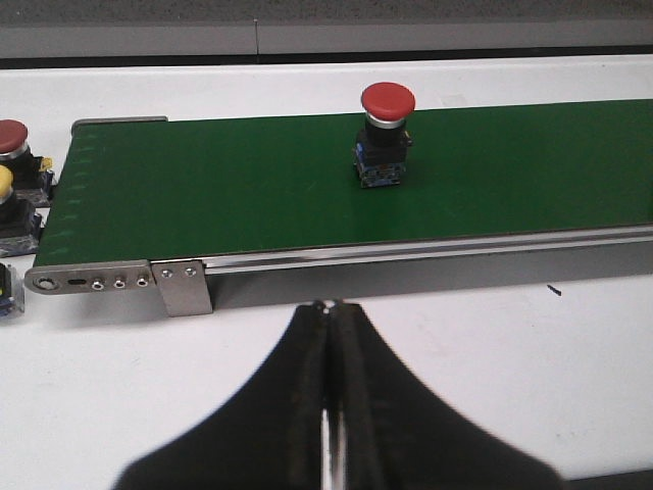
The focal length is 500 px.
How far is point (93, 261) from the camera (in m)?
0.340
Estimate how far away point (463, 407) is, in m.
0.364
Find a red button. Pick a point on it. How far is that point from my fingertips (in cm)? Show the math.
Where the fingertips would meet: at (325, 367), depth ≈ 11.6 cm
Red button: at (387, 102), depth ≈ 35.4 cm
Ahead = object depth − fingertip depth = 35.4 − 11.6 = 23.8 cm
Right of the fingertips ≈ 4.3 cm
Down from the fingertips ≈ -11.9 cm
Total distance = √(ahead² + right² + down²) = √(23.8² + 4.3² + (-11.9)²) = 27.0 cm
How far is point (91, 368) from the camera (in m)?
0.367
